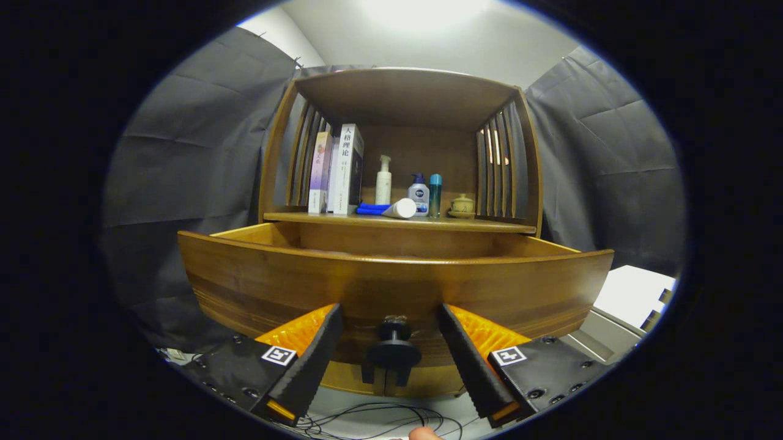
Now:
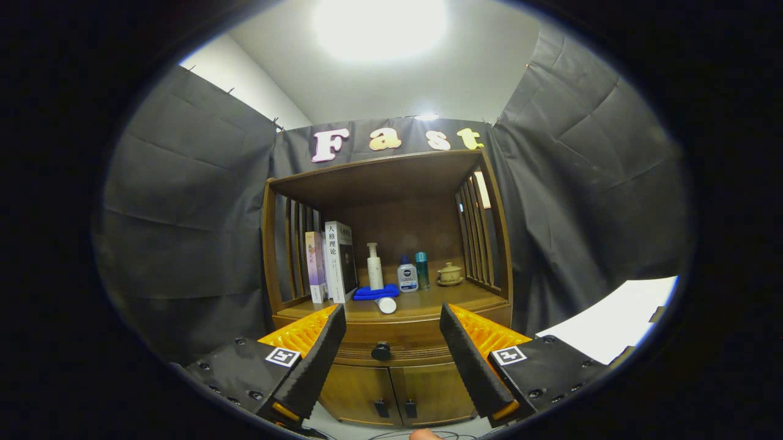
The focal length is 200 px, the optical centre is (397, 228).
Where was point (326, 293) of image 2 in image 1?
[325, 203]
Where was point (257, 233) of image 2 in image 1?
[257, 151]
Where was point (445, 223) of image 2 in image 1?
[463, 159]
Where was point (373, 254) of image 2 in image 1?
[385, 169]
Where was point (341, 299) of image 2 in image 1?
[343, 209]
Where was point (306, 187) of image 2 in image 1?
[330, 89]
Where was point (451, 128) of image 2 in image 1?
hidden
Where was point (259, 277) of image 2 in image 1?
[249, 199]
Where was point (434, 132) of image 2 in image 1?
hidden
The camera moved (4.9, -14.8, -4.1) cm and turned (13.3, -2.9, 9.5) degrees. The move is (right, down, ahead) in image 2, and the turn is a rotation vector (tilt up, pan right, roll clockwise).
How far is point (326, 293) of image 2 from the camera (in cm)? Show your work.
Match in image 1: (325, 203)
Lens distortion: too large to triangulate
Depth ≈ 53.9 cm
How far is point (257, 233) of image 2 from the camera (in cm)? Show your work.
Match in image 1: (257, 151)
Lens distortion: too large to triangulate
Depth ≈ 87.6 cm
